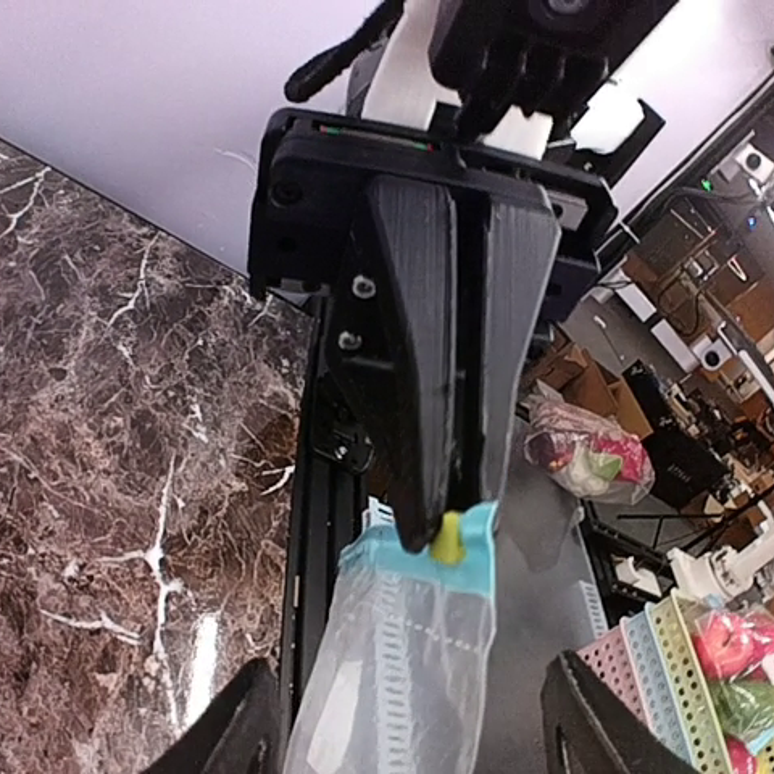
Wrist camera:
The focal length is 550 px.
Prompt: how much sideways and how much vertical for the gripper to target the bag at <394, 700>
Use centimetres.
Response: left by 0.4 centimetres, down by 0.7 centimetres

